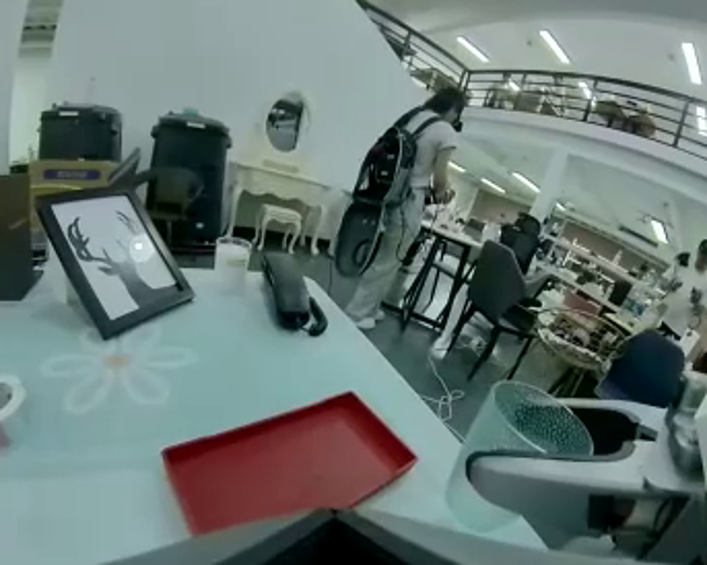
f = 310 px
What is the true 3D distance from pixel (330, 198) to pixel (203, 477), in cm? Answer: 320 cm
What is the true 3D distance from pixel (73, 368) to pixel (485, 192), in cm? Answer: 554 cm
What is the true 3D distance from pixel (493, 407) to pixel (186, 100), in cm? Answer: 311 cm
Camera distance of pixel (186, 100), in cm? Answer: 236 cm
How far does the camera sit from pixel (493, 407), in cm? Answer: 17 cm
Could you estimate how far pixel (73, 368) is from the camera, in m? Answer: 0.23 m
